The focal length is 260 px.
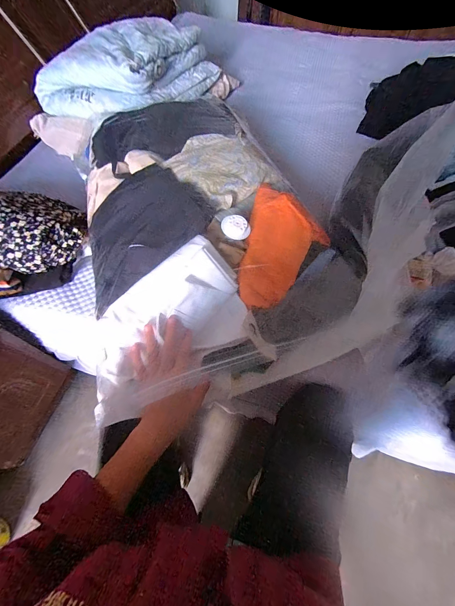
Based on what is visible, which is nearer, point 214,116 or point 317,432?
point 317,432

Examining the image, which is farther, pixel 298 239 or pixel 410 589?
pixel 410 589

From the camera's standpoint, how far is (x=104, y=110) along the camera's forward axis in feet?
2.331

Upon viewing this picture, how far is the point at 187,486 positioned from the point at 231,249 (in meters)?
0.722

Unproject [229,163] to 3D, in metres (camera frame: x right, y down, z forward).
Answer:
(0.004, -0.285, 0.539)

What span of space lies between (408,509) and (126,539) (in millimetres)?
824

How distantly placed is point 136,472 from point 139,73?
90.5 cm

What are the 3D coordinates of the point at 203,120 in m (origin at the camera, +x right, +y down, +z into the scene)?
(-0.062, -0.469, 0.677)

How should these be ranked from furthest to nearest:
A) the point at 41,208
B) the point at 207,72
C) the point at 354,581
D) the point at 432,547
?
the point at 207,72, the point at 354,581, the point at 432,547, the point at 41,208

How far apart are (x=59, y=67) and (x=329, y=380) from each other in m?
1.074

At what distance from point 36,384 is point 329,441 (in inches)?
29.70

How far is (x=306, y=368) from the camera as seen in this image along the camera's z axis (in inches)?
19.63

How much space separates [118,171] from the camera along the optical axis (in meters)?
0.558

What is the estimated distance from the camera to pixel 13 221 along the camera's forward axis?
50.0 cm

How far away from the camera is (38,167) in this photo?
79.0cm

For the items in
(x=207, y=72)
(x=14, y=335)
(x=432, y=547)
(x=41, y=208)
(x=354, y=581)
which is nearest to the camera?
(x=41, y=208)

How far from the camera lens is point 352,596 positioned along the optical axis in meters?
0.773

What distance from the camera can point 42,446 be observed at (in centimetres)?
84.7

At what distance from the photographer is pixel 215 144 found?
56.6cm

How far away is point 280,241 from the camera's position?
1.633 ft

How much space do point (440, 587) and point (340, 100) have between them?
1.572 m

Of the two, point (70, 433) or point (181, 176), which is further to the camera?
point (70, 433)

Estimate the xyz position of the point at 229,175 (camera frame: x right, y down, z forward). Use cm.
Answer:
(0.3, -25.4, 52.4)
